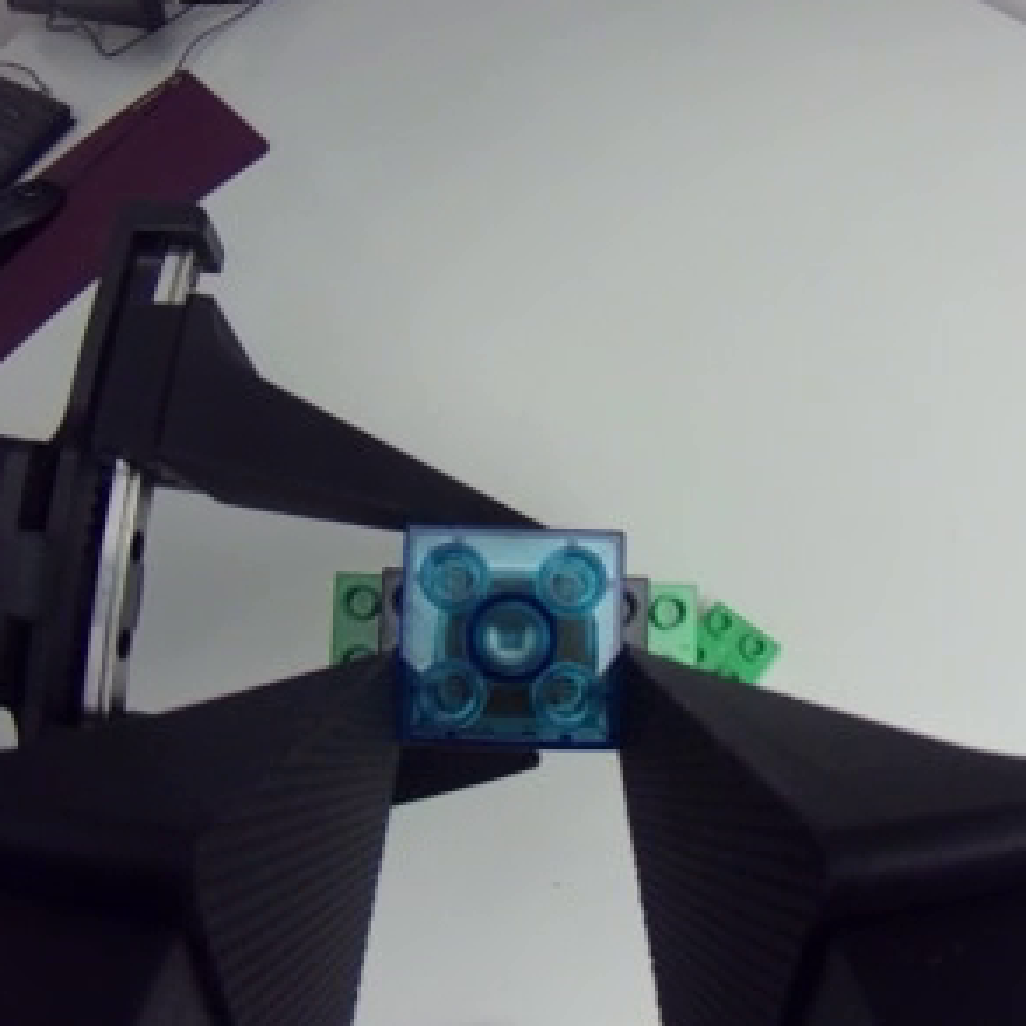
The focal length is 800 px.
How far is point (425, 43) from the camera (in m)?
0.59
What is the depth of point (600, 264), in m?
0.42
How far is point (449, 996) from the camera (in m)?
0.25
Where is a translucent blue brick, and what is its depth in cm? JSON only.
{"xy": [505, 646], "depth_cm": 10.7}
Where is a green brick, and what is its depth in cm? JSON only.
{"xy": [740, 653], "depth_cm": 28.1}
